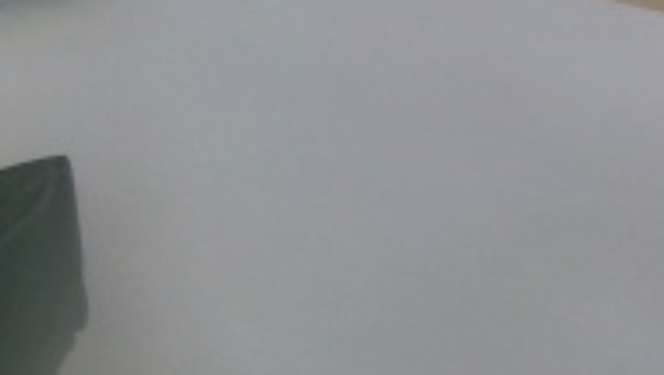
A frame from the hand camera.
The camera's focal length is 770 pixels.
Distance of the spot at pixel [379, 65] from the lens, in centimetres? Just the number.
37.1
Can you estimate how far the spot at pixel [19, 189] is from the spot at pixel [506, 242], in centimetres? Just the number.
19.0
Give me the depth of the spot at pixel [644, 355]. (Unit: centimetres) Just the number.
20.7
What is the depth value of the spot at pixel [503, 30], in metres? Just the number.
0.407
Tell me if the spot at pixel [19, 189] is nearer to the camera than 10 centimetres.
Yes.
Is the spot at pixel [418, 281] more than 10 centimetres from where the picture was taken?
Yes.
